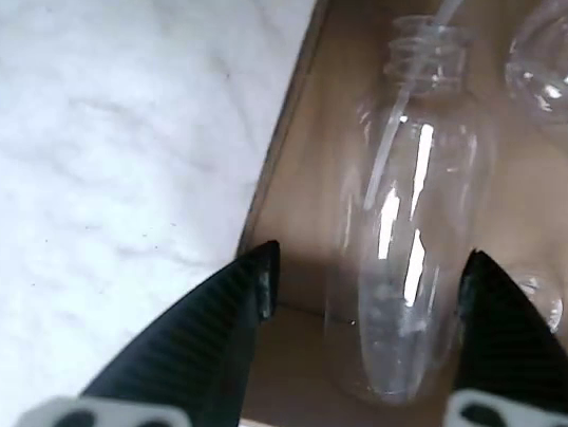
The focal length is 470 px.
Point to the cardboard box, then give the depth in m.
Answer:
(284, 125), 0.149 m

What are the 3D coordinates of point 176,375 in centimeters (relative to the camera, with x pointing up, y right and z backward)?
(-3.0, -2.0, -9.1)

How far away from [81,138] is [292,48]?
0.076 m

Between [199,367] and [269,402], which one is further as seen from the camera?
[269,402]

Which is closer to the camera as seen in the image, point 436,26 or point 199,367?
point 199,367

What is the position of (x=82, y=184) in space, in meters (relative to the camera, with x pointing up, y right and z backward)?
(0.010, -0.069, -0.169)

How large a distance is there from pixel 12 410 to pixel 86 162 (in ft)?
0.441

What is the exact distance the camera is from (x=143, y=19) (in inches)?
5.57

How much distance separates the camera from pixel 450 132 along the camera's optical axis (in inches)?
5.82

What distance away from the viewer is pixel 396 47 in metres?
0.136

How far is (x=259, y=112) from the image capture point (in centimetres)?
15.2

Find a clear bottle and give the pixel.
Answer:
(404, 220)

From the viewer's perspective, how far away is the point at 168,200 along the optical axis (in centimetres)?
17.0

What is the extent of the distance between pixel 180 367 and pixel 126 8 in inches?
4.05

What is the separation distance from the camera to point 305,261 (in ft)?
0.569

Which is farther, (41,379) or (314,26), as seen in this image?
(41,379)

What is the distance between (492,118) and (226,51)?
0.277 feet

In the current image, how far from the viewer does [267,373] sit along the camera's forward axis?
0.516 ft

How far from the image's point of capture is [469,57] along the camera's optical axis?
0.136 metres
